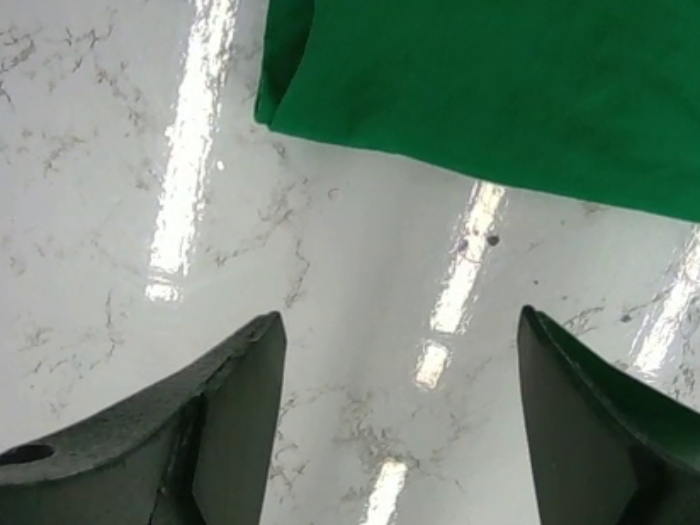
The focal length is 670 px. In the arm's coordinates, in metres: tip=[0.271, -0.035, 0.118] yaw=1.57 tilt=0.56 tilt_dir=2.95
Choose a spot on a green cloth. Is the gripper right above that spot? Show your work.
Green cloth: at (685, 26)
Going straight down, the gripper lands at: (367, 202)
Offset right in the picture: about 0.114 m
Offset up in the picture: about 0.063 m
Picture right, in the arm's axes = (cos(yaw), sin(yaw)) = (cos(1.57), sin(1.57)) = (0.001, 1.000)
Picture up, in the arm's axes = (-sin(yaw), cos(yaw)) = (-1.000, 0.001)
Move = offset right * picture right + offset up * picture up = 0.114 * (0.001, 1.000) + 0.063 * (-1.000, 0.001) = (-0.063, 0.114) m
New position = tip + move = (0.271, -0.035) + (-0.063, 0.114) = (0.208, 0.079) m
Length of the move = sqrt((-0.063)^2 + 0.114^2) = 0.130 m
Lined up (within 0.02 m)? 0.130 >= 0.02, so no
